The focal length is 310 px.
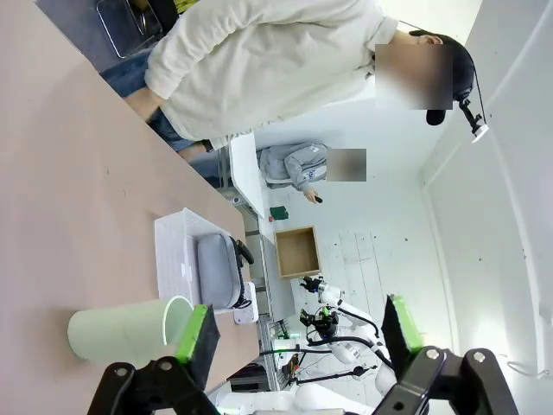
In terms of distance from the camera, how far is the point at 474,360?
8.1 centimetres

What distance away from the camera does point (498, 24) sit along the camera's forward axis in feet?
4.849

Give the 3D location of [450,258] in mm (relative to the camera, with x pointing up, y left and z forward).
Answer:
(-492, -1874, 2996)

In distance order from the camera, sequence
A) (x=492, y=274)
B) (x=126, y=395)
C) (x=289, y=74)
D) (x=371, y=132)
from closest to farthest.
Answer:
(x=126, y=395), (x=289, y=74), (x=492, y=274), (x=371, y=132)

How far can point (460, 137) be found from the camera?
97.08 inches

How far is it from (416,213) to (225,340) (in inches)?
126.79

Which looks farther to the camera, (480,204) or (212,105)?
(480,204)

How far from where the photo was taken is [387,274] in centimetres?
331.8

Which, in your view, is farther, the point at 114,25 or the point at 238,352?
the point at 114,25

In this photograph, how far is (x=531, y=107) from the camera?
4.658 feet

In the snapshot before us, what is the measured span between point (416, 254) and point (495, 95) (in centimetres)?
203.6

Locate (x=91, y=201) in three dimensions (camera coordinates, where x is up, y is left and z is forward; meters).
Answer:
(0.017, 0.278, 0.413)

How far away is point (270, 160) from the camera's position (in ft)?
8.598

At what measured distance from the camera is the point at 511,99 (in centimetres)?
161.6

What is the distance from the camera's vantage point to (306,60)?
662 millimetres

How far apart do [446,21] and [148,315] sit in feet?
8.477

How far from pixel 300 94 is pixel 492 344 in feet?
9.004

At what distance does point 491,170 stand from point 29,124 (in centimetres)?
267.8

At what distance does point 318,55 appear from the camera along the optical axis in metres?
0.658

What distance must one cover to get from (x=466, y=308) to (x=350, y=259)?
4.624 ft

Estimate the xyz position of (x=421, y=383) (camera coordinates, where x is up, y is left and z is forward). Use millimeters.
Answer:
(-50, -42, 75)

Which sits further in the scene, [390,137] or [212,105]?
[390,137]

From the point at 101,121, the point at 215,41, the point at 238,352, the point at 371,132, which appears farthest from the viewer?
the point at 371,132
